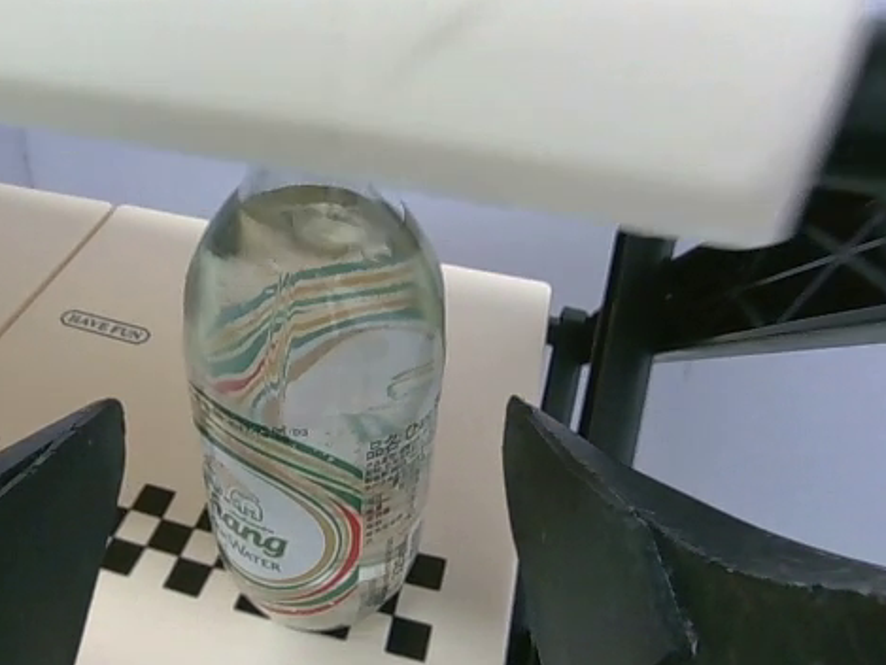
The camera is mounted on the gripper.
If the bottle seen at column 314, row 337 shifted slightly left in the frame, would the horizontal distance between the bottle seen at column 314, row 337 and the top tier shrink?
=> No
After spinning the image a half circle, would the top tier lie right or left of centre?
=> Left
